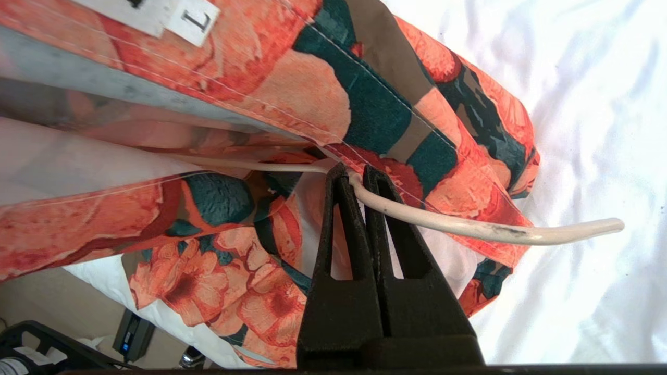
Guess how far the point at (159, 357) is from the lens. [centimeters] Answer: 114.3 cm
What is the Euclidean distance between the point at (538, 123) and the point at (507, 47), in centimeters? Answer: 8.1 cm
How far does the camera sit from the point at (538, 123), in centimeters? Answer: 31.8 cm
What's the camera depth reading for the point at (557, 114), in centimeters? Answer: 31.5 cm
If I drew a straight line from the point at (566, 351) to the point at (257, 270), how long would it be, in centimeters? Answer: 31.8 cm
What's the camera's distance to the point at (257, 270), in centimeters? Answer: 38.8 cm
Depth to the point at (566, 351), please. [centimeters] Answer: 30.5 cm
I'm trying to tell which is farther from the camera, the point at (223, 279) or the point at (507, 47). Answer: the point at (223, 279)
